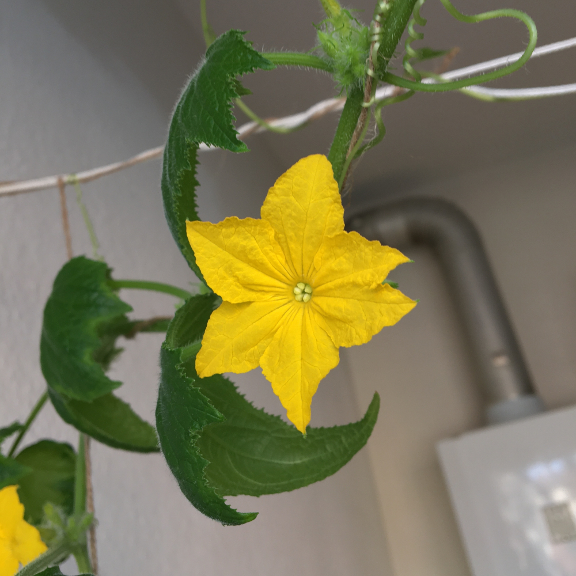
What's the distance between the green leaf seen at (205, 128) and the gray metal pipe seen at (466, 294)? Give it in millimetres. I'd say 1103 millimetres.
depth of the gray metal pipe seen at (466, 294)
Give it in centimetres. That's 123.7 centimetres.
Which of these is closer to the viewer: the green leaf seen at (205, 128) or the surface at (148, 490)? Looks like the green leaf seen at (205, 128).
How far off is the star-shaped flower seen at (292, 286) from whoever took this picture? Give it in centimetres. 16.6 centimetres or so.
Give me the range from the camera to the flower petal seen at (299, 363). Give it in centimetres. The flower petal seen at (299, 363) sits about 16.1 centimetres away.
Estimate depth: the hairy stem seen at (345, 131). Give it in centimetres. It's about 18.0 centimetres away.
